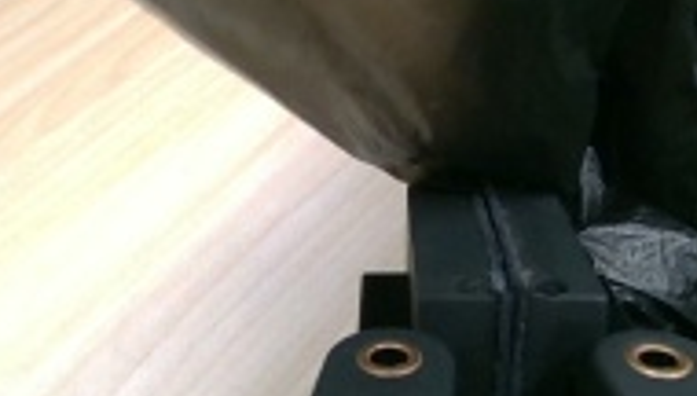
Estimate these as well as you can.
**Would point (170, 86) be more than 58 cm from the camera in this shot?**
Nope

**Would point (45, 38) be more than 59 cm from the camera in this shot?**
Nope

**Would point (695, 379) be more than 3 cm from the camera in this shot?**
Yep

**Would point (265, 243) be more than 80 cm from the camera in this shot?**
Nope

**Would point (280, 170) be more than 80 cm from the camera in this shot?**
Nope

